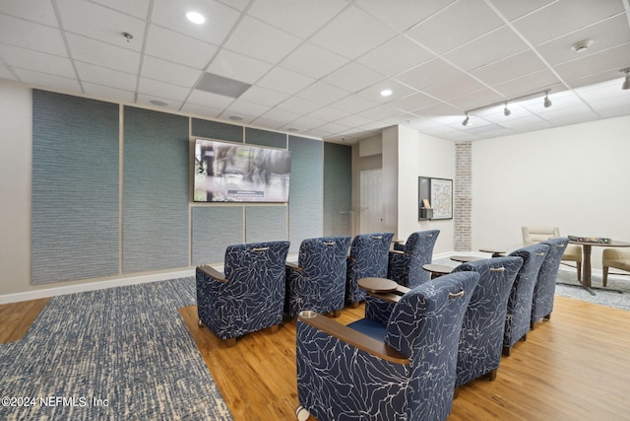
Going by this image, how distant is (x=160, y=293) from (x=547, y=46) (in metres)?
5.56

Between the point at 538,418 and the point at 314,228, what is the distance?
523 cm

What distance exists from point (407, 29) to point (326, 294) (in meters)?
2.69

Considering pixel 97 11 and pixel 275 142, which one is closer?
pixel 97 11

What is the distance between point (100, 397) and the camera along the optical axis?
1808 mm

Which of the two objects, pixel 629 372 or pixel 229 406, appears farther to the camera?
pixel 629 372

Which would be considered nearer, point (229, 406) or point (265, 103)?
point (229, 406)

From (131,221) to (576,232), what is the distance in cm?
819

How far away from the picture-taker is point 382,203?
20.7 ft

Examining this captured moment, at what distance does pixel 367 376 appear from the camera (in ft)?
4.18

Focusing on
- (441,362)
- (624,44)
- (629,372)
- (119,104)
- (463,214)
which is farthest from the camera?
(463,214)

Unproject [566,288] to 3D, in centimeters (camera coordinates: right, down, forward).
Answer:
(397, 123, 430)

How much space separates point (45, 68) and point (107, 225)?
2136 mm

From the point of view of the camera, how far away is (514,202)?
6.29 m

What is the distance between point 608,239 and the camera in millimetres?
4301

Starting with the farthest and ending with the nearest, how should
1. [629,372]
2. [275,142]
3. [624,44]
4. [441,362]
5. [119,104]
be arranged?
[275,142] > [119,104] > [624,44] > [629,372] > [441,362]

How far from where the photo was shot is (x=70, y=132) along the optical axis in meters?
3.94

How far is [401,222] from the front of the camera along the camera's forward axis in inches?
229

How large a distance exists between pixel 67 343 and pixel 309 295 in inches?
88.9

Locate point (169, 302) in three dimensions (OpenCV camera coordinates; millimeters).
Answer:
(-1918, 1210, 3600)

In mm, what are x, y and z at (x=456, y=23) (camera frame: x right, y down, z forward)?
(1259, -1667, 2428)

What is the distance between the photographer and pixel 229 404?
1.75 m

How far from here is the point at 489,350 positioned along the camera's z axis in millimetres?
1920
